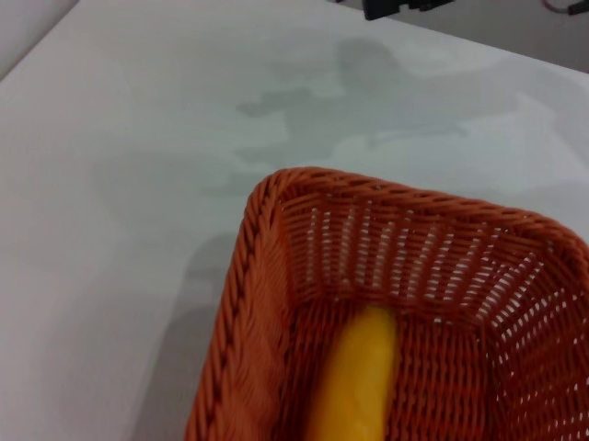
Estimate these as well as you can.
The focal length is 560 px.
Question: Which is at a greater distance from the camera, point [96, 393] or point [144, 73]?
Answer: point [144, 73]

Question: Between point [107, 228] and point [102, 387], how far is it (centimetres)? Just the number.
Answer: 11.8

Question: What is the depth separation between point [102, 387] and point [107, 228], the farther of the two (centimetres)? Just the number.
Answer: 6.7

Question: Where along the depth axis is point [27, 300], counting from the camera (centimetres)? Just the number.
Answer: 36.4

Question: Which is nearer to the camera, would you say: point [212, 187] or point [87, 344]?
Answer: point [87, 344]

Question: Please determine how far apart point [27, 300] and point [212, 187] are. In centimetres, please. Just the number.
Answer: 15.7

